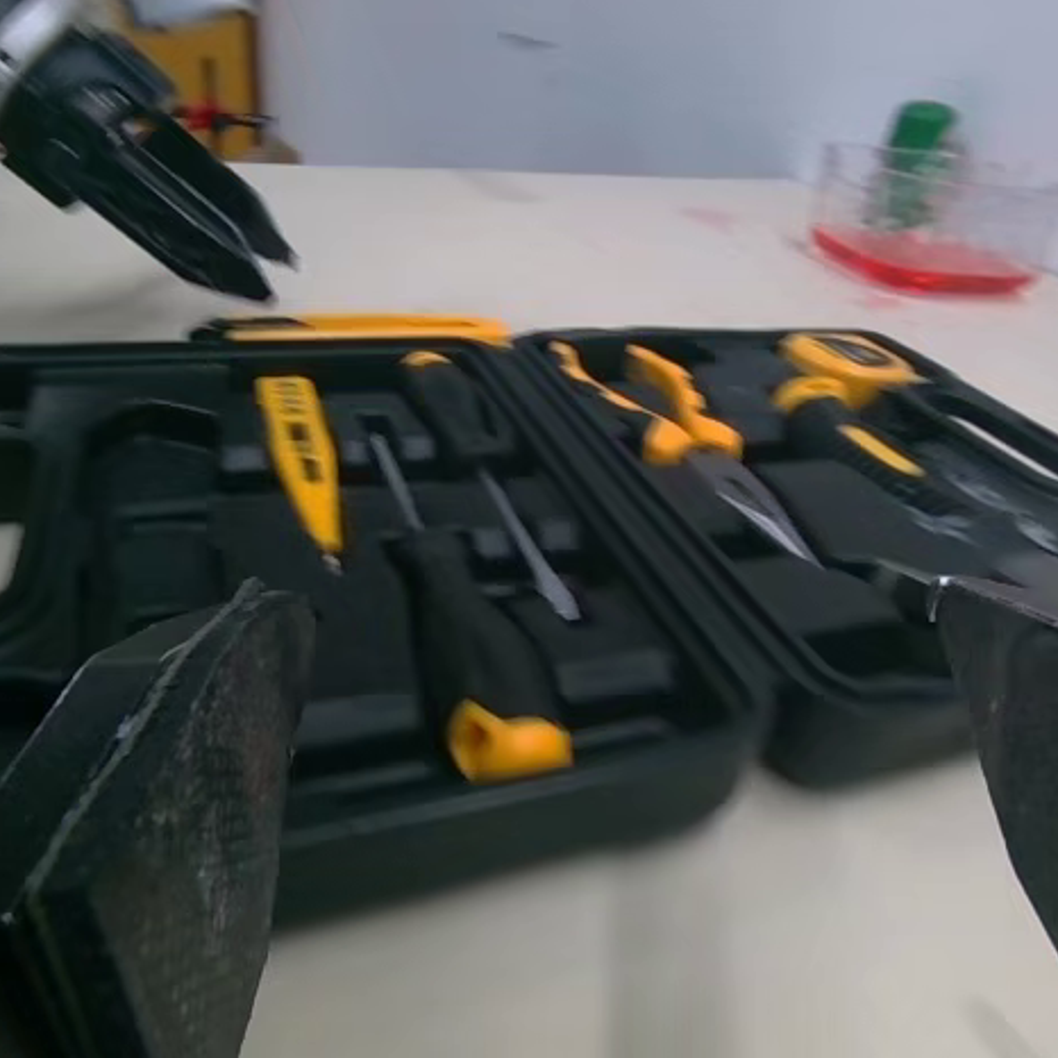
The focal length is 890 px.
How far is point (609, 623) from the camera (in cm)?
21.3
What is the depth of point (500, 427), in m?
0.299
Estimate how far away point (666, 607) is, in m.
0.214
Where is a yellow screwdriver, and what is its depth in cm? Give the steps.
Pixel: (300, 443)
Opposite edges: (281, 481), (336, 466)
Size in pixels = √((336 - 281)² + (481 - 466)²) = 57 px
Physical size ≈ 1.7 cm
Distance from the camera = focal length · physical size / size in pixels = 890 · 1.7 / 57 = 26.5 cm
